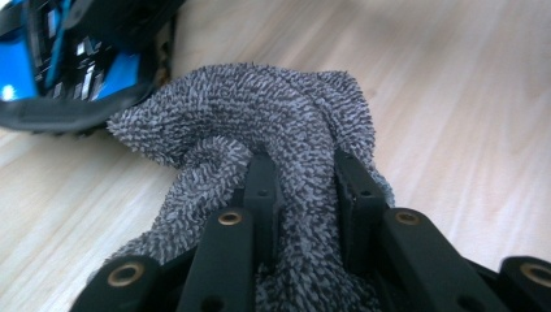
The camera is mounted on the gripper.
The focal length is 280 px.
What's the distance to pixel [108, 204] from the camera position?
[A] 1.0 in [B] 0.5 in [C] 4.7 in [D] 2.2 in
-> [C] 4.7 in
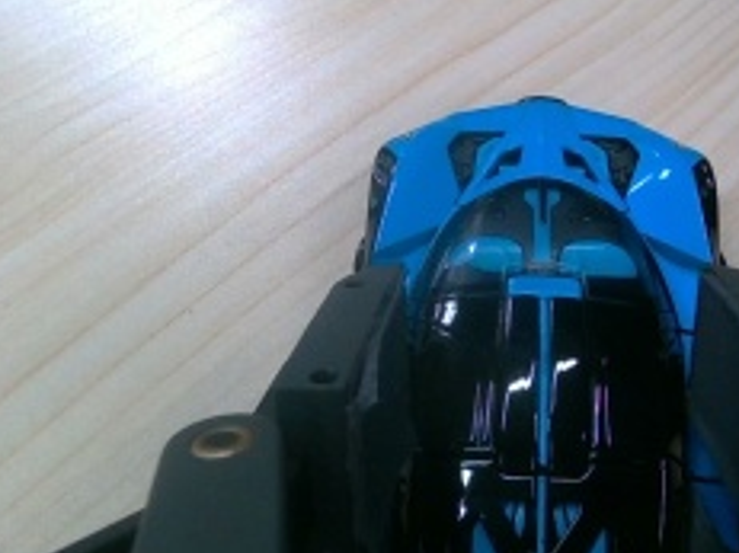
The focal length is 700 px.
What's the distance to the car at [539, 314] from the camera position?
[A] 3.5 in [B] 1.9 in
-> [A] 3.5 in
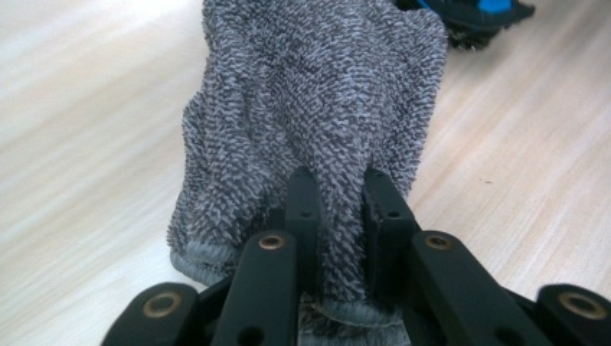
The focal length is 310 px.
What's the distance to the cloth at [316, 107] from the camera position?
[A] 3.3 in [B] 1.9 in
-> [A] 3.3 in
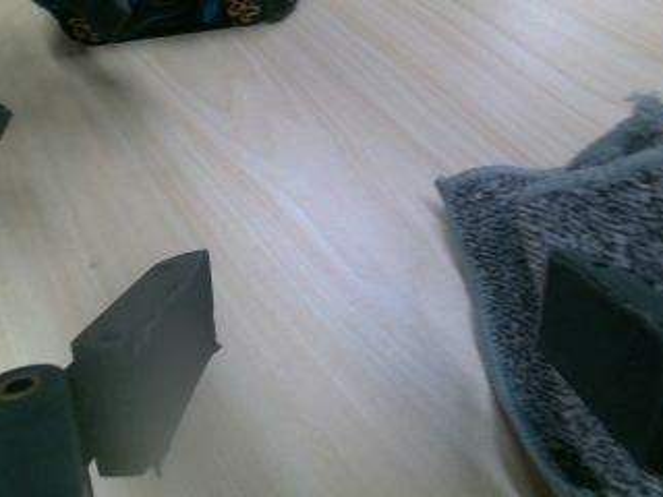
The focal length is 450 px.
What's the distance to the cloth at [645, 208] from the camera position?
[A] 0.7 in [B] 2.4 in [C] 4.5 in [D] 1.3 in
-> [C] 4.5 in
